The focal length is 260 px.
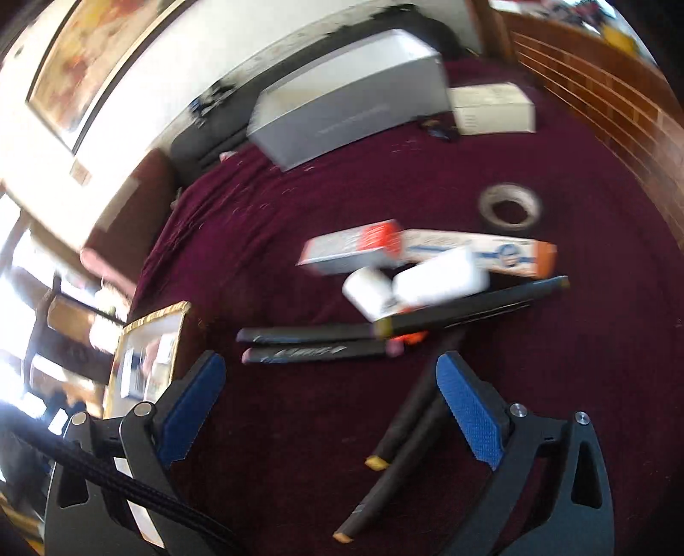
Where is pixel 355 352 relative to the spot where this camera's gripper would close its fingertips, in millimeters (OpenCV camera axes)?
(18, 15, 59)

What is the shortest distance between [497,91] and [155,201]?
172.8cm

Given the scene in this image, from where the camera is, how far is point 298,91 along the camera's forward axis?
41.0 centimetres

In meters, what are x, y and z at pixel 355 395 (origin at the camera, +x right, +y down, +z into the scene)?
(0.020, 0.084, 0.183)

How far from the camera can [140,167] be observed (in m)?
1.281

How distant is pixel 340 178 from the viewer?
328 millimetres

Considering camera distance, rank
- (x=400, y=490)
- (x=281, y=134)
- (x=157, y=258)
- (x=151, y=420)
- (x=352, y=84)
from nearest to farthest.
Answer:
1. (x=151, y=420)
2. (x=400, y=490)
3. (x=352, y=84)
4. (x=281, y=134)
5. (x=157, y=258)

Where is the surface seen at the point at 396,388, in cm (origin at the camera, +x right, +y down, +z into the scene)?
(4.8, 7.5, 17.2)

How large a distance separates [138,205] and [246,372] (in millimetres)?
1531

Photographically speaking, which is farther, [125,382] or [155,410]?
[125,382]

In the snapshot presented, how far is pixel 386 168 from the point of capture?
0.296 metres

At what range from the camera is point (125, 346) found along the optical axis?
0.352 metres

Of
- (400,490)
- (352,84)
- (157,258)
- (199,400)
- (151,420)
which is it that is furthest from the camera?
(157,258)

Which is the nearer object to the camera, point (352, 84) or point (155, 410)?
point (155, 410)

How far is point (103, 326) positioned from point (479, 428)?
106.54 inches

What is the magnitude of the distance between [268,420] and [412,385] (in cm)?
12.6

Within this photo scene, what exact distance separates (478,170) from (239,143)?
1.396 meters

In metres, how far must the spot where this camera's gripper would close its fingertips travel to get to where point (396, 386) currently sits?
0.074

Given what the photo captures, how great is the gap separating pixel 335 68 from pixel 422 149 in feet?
0.886

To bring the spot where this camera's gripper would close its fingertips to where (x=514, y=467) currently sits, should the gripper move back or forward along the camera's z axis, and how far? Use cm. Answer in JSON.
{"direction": "back", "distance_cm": 8.9}

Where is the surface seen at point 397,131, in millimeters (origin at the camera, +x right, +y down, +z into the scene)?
(98, -215, 326)

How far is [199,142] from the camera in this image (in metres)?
1.270

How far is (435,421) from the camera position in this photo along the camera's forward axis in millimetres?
138

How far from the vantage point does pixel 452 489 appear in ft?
0.380

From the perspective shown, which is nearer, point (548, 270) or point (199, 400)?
point (199, 400)

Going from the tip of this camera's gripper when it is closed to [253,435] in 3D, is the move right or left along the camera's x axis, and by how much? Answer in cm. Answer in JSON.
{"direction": "left", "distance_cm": 6.9}

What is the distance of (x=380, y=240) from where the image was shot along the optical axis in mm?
192
